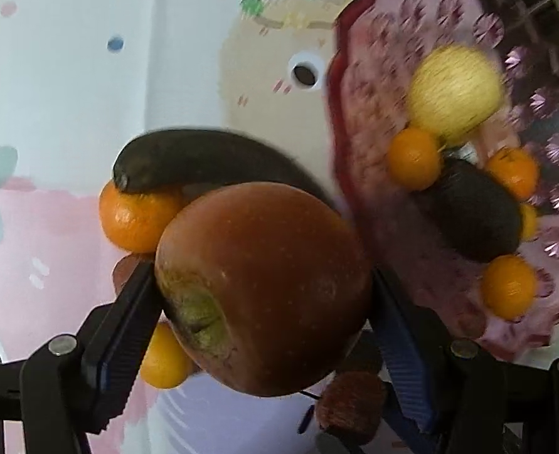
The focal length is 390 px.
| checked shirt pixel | Not visible |
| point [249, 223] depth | 9.4 cm |
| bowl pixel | [387, 24] |
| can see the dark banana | Yes |
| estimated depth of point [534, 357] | 29.4 cm |
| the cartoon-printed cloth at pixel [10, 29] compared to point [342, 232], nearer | Point [342, 232] |
